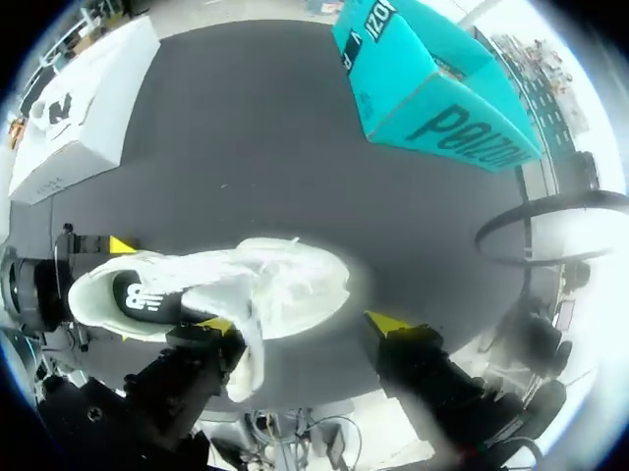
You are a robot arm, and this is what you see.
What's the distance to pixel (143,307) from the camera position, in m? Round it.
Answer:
About 0.17 m.
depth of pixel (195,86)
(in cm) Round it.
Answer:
About 21 cm.
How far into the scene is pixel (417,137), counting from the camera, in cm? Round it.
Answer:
About 24 cm.
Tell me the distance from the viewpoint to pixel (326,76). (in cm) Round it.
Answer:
About 25 cm.
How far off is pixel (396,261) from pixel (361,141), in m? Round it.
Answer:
About 0.17 m.
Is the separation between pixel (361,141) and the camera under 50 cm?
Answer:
Yes.
